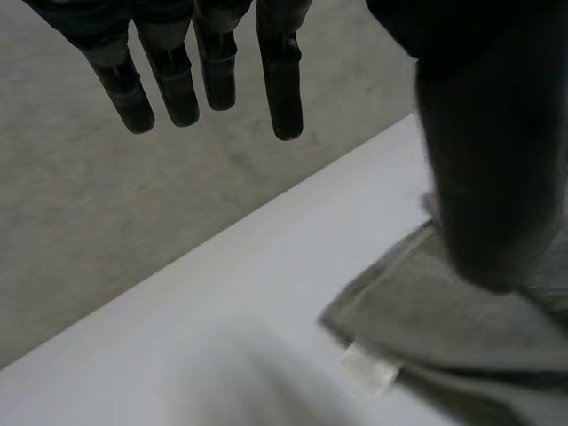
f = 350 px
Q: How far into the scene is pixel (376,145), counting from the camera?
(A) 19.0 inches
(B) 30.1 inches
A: (B) 30.1 inches
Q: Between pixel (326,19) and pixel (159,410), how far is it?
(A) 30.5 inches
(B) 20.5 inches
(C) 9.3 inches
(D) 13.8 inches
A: (A) 30.5 inches
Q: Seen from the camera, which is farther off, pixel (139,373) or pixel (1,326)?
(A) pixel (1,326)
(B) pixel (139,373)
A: (A) pixel (1,326)
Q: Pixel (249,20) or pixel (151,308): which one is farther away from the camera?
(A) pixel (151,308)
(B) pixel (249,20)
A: (B) pixel (249,20)
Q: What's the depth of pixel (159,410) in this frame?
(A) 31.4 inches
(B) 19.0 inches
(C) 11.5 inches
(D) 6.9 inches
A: (C) 11.5 inches
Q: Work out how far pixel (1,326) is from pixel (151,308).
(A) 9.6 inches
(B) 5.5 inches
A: (A) 9.6 inches
